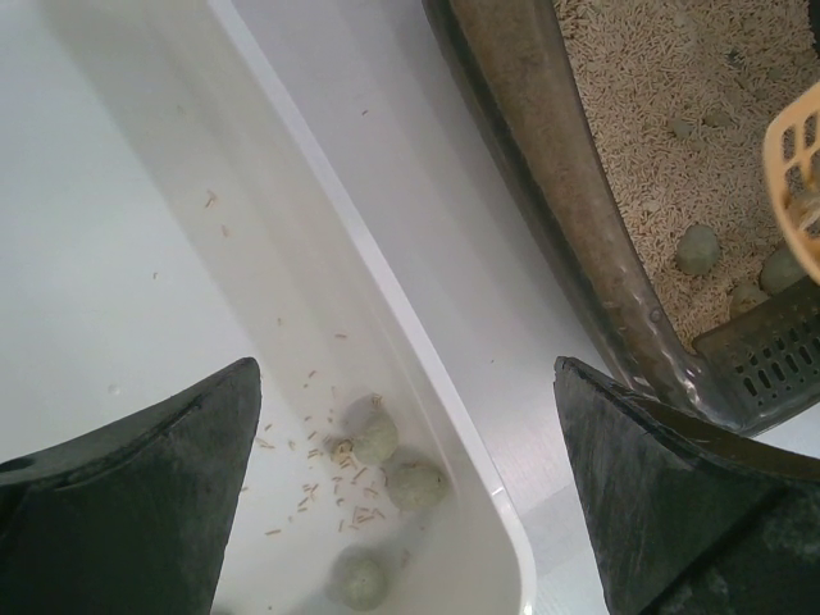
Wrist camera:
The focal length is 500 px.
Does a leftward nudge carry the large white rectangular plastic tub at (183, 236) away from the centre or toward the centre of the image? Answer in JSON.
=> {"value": "away from the centre"}
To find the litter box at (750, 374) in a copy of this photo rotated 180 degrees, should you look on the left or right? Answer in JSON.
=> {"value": "left"}
